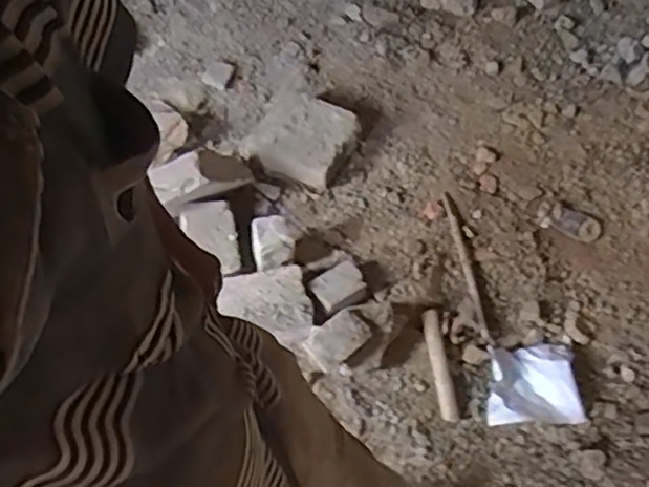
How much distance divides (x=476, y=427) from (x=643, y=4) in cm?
126.0

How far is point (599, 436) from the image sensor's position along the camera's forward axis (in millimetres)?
1288

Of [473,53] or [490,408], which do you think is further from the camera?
[473,53]

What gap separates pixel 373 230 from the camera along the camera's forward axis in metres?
1.533

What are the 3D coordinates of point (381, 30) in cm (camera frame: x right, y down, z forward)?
(14.8, -55.6, 181.8)

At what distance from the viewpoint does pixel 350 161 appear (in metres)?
1.625

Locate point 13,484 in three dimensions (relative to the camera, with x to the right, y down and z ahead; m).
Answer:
(-0.115, 0.089, 0.264)

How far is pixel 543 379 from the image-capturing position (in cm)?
132.3

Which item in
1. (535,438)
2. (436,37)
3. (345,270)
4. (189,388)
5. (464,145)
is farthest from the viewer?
(436,37)

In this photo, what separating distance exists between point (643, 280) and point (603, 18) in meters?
0.803

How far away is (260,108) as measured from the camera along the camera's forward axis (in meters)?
1.699

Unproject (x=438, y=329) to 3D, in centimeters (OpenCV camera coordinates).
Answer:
(23.0, 17.2, 139.4)

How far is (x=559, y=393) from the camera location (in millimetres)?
1305

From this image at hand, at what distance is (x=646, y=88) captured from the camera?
171.2cm

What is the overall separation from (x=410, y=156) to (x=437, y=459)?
0.698 metres

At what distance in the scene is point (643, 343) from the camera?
1.389 m

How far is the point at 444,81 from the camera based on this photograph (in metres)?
1.748

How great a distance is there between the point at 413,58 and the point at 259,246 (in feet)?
2.272

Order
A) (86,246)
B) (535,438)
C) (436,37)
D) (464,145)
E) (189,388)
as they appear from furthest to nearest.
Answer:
(436,37) → (464,145) → (535,438) → (189,388) → (86,246)

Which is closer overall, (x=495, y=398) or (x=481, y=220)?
(x=495, y=398)

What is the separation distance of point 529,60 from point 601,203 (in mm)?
448

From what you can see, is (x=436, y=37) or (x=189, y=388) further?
(x=436, y=37)

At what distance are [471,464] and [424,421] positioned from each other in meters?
0.115
